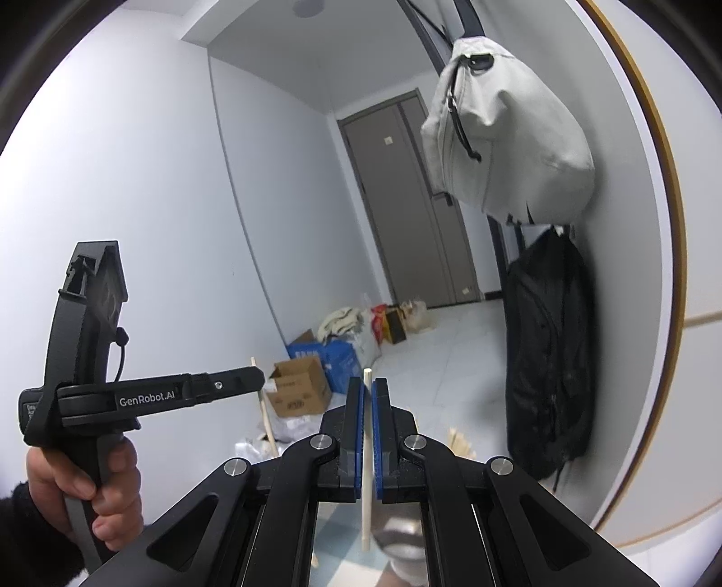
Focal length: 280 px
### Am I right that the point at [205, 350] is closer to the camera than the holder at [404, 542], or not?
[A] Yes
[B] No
[B]

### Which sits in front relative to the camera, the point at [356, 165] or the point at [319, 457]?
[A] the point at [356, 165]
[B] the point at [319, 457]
[B]

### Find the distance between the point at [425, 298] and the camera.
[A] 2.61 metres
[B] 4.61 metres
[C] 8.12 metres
[A]

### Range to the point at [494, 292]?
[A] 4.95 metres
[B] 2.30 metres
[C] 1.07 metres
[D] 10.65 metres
[B]

